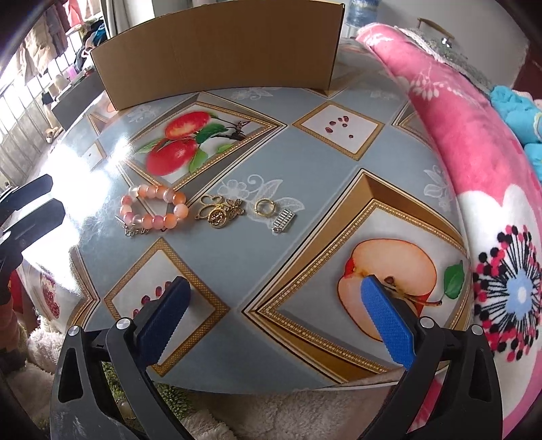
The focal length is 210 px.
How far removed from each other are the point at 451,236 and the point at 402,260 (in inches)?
1.99

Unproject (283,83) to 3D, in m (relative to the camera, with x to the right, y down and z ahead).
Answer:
(0.007, -0.159, 0.200)

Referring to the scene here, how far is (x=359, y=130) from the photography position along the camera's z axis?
6.57 inches

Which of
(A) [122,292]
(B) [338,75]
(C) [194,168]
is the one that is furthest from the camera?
(B) [338,75]

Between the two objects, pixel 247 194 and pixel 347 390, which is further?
pixel 247 194

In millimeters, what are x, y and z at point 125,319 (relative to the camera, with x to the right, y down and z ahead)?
(-64, 41, 63)

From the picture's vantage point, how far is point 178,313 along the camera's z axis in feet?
0.298

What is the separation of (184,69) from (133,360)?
0.259m

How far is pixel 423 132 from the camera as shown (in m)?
0.165

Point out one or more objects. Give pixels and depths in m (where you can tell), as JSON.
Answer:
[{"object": "box", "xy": [217, 51], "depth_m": 0.156}, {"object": "tabletop", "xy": [305, 162], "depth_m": 0.151}, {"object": "bracelet", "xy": [152, 210]}]

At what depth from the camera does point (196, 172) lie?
0.147 metres

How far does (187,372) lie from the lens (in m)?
0.087

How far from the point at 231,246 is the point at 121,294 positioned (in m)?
0.086

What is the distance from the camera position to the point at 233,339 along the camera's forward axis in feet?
0.321

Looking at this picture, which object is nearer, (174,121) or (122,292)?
(122,292)

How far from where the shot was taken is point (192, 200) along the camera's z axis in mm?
136

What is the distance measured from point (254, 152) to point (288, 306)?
0.114m

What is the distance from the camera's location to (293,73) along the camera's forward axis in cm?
18.7
